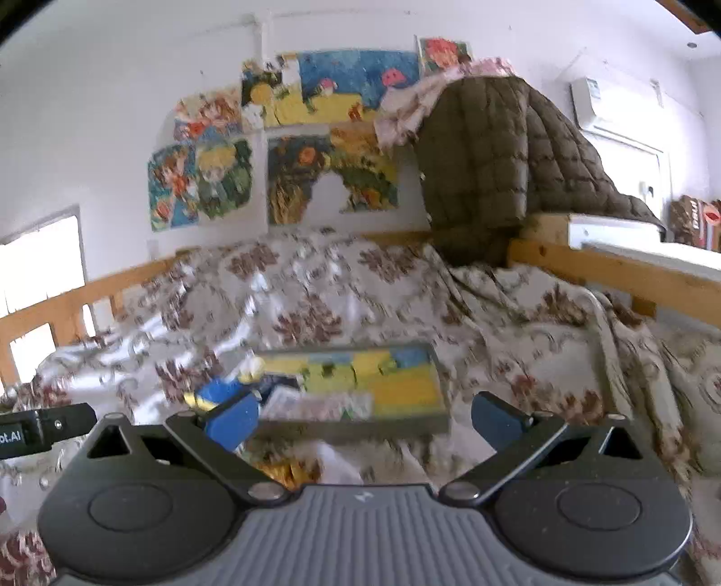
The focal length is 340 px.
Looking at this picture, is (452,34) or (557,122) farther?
(452,34)

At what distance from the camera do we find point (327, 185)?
4.189 ft

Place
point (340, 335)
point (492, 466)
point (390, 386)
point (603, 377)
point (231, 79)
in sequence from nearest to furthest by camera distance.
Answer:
point (492, 466) < point (603, 377) < point (390, 386) < point (340, 335) < point (231, 79)

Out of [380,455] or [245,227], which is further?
[245,227]

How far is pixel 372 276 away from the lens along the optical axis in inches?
34.76

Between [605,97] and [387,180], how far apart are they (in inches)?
48.47

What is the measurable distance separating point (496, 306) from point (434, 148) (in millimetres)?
572

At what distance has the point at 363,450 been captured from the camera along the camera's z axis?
38.1cm

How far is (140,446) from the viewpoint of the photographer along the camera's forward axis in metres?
0.061

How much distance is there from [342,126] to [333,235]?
548mm

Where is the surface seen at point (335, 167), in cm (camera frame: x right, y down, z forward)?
(-12.1, -59.1, 125.8)

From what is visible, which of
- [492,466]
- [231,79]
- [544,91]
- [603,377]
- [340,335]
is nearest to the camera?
[492,466]

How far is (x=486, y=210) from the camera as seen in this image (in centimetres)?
82.1

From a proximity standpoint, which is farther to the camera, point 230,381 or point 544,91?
point 544,91

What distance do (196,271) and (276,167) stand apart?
530 mm

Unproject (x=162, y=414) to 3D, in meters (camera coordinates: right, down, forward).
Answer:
(-0.312, 0.154, 0.430)

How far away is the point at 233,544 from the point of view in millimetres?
40

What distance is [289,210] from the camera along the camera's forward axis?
50.77 inches

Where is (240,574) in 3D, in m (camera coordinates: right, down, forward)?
(-0.017, 0.037, 0.034)

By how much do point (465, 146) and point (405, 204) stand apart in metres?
0.479

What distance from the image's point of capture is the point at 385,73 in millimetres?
1157

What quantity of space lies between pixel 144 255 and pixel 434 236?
1.253m

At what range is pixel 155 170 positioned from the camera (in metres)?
1.176
